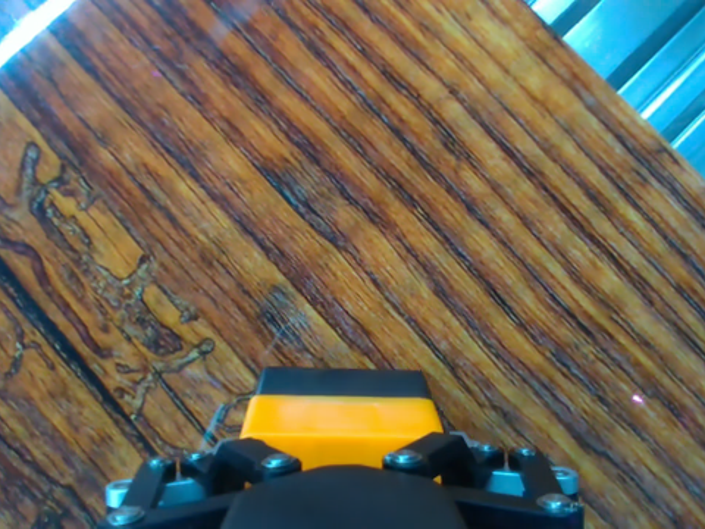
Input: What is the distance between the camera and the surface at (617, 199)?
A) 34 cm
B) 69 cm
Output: A) 34 cm
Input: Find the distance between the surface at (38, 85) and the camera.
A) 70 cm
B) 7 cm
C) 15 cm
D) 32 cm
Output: D) 32 cm
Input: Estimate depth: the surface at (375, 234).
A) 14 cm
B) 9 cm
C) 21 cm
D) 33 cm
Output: D) 33 cm
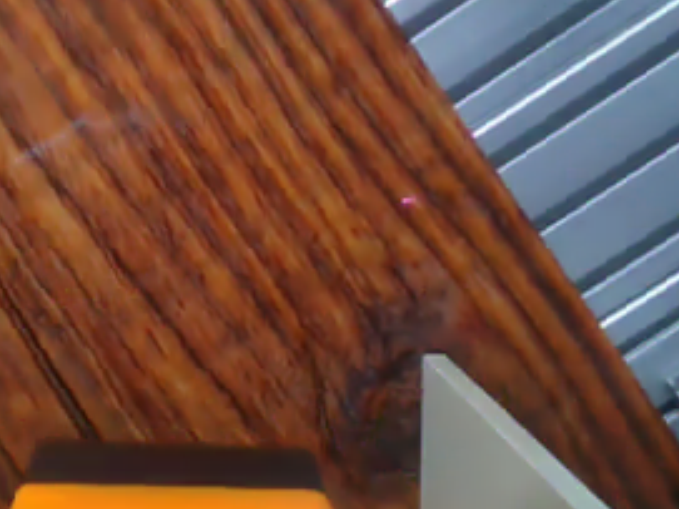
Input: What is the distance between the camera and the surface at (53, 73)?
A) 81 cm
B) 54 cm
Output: B) 54 cm
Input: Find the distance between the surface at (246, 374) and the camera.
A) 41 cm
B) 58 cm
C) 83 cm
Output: B) 58 cm
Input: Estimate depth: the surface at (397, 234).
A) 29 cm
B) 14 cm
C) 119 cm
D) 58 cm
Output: D) 58 cm
